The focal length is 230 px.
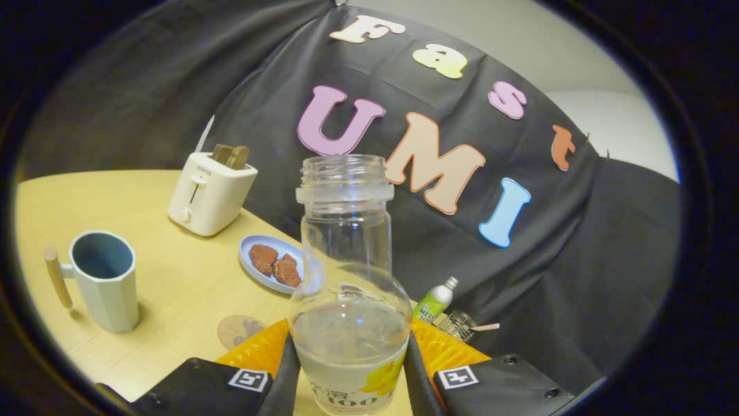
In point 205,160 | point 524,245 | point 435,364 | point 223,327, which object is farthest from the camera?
point 524,245

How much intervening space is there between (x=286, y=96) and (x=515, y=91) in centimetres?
107.0

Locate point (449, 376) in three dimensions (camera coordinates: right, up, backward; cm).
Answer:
(3.3, -7.2, -6.0)

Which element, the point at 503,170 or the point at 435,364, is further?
the point at 503,170

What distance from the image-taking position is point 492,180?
2.597ft

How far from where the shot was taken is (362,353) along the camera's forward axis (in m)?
0.079

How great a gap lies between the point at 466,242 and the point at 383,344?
79.3 centimetres

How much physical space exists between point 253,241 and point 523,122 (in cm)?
115.9

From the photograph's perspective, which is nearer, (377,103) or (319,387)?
(319,387)

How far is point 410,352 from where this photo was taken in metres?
0.091

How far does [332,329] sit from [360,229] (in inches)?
2.02

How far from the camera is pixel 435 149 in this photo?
79.8cm

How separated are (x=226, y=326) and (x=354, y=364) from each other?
27.7cm

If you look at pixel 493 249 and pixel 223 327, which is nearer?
pixel 223 327

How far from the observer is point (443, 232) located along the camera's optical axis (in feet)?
2.608

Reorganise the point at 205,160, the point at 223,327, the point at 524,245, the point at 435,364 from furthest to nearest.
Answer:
the point at 524,245 → the point at 205,160 → the point at 223,327 → the point at 435,364

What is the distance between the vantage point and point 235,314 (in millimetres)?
270

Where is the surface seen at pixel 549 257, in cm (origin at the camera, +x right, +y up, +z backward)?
(78.8, -21.9, -73.2)

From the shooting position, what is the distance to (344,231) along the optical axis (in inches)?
3.52

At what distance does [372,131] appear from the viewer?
2.661 ft

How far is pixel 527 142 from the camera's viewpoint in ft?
2.578

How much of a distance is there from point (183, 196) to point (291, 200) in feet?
1.566

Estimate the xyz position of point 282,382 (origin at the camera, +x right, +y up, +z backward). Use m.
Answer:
(-0.034, -0.079, -0.059)
